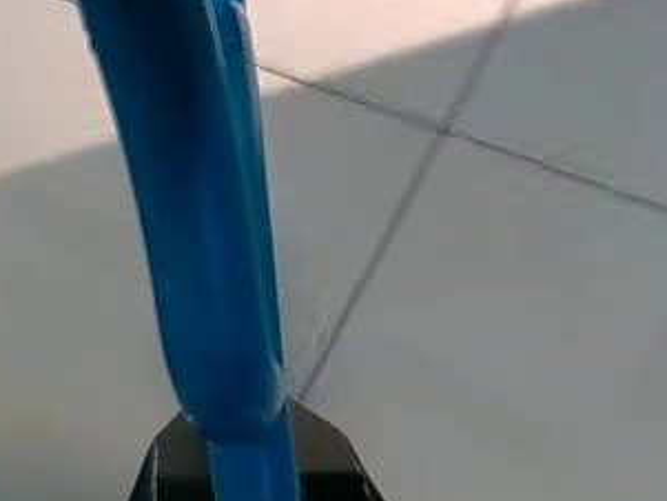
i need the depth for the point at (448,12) 98.6 centimeters
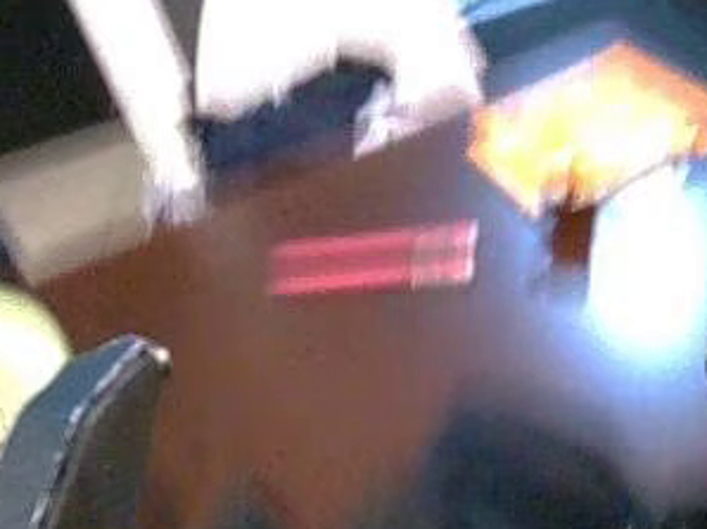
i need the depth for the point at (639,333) 52.2 centimeters
